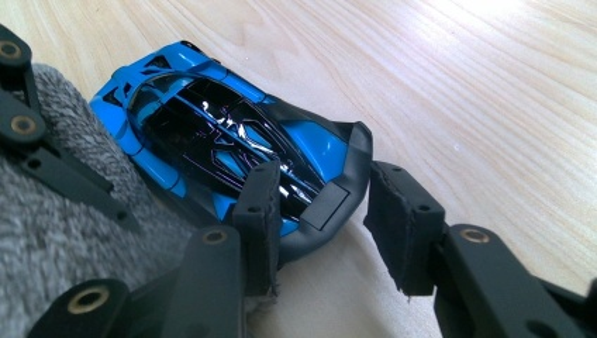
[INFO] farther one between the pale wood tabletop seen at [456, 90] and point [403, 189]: pale wood tabletop seen at [456, 90]
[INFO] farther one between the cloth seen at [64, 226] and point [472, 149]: point [472, 149]
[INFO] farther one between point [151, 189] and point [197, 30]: point [197, 30]
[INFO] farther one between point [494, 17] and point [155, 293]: point [494, 17]
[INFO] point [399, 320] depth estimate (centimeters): 11.4
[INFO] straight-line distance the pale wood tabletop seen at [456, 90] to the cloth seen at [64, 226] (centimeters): 18.0
